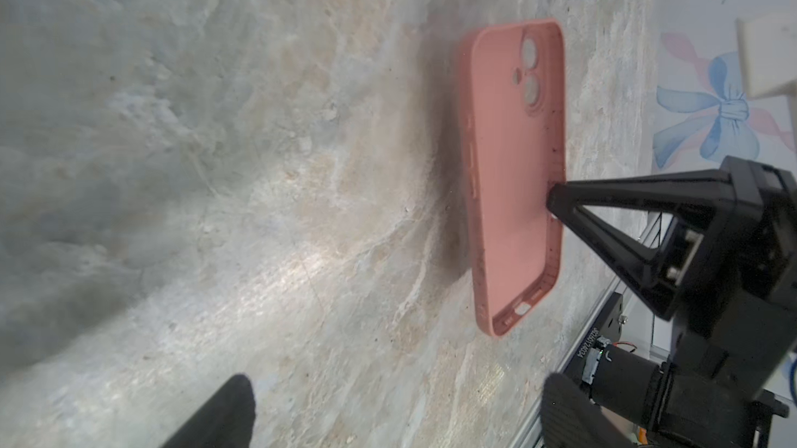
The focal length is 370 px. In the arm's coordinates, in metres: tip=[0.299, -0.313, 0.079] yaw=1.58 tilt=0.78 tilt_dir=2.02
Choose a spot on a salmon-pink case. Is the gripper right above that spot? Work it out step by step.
Salmon-pink case: at (510, 58)
Where the gripper would land: (278, 299)
Error right in the picture ~ 0.108 m
Error up in the picture ~ 0.092 m
Picture right, in the arm's axes = (cos(yaw), sin(yaw)) = (cos(1.58), sin(1.58)) = (-0.009, 1.000)
Picture up, in the arm's axes = (-sin(yaw), cos(yaw)) = (-1.000, -0.009)
Move = error right * picture right + error up * picture up = 0.108 * (-0.009, 1.000) + 0.092 * (-1.000, -0.009) = (-0.093, 0.107) m
Goal = tip + move = (0.299, -0.313) + (-0.093, 0.107) = (0.206, -0.206) m
Distance to move = sqrt((-0.093)**2 + 0.107**2) = 0.142 m
Lined up (within 0.02 m)? 0.142 >= 0.02, so no
